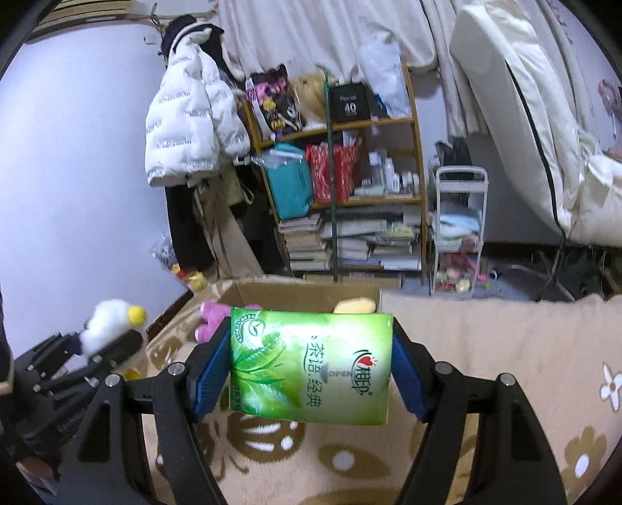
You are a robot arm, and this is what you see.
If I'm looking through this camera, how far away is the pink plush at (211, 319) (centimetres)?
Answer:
29.5 cm, roughly.
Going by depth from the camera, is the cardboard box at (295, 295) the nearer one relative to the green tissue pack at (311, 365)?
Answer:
No
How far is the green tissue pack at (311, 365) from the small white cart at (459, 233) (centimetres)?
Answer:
86.2 cm
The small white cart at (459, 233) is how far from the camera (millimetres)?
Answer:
I'd estimate 747 mm.
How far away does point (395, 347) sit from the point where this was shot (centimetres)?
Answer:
The depth is 8.8 cm.
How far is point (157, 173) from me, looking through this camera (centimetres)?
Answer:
About 67.0 cm from the camera.
